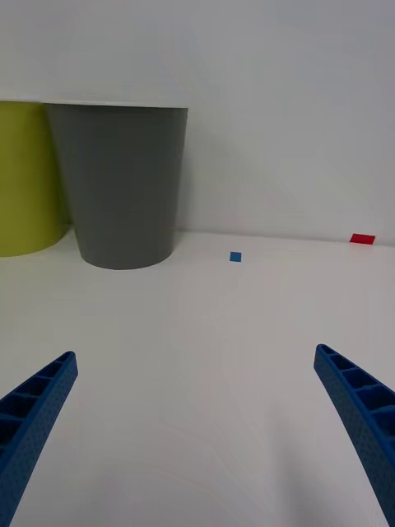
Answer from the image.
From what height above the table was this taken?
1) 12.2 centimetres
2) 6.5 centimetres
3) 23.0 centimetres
3
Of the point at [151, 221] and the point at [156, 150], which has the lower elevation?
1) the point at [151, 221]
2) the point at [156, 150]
1
